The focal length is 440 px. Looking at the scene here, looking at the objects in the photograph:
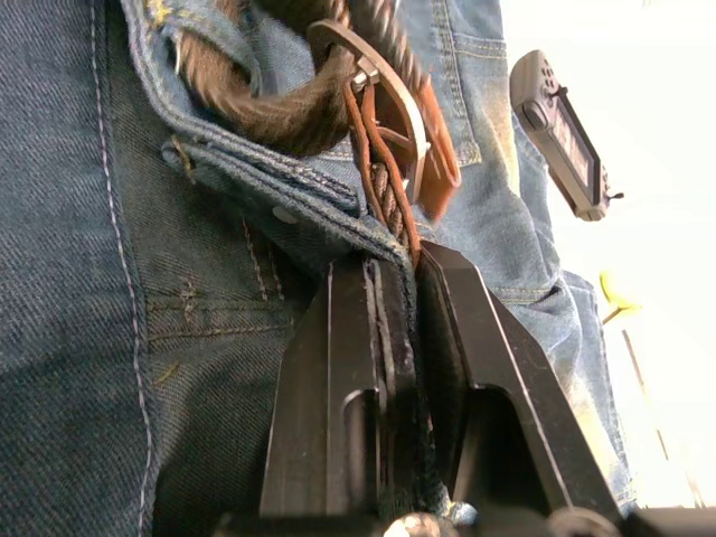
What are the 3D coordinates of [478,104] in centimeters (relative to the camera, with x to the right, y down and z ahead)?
(8.0, -10.5, 29.4)

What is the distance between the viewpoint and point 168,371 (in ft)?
0.308

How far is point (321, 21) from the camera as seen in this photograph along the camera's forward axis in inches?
3.70

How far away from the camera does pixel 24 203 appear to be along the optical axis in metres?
0.085

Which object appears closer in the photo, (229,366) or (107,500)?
(107,500)

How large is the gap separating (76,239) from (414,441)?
7.7 cm

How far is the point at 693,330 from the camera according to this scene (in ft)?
1.776

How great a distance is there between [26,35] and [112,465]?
0.092 m

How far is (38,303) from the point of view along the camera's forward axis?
80 mm

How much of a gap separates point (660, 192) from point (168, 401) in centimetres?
65.2

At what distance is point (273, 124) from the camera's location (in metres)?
0.094

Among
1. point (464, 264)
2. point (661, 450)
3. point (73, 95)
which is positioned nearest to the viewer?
point (464, 264)

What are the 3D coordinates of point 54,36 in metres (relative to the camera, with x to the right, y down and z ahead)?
(-0.069, -0.051, 0.099)

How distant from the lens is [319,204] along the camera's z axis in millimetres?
79

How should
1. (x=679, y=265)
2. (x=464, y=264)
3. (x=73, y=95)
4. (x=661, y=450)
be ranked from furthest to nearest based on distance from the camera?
1. (x=679, y=265)
2. (x=661, y=450)
3. (x=73, y=95)
4. (x=464, y=264)

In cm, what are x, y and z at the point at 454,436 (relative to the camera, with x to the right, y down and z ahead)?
(1.4, 2.5, 6.2)

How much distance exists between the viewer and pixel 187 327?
0.101 metres

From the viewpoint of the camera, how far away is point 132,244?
97mm

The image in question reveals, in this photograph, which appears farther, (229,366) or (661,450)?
(661,450)

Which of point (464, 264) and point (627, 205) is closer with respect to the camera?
point (464, 264)

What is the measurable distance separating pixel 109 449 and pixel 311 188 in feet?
0.202

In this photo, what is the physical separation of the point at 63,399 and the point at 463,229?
0.731ft
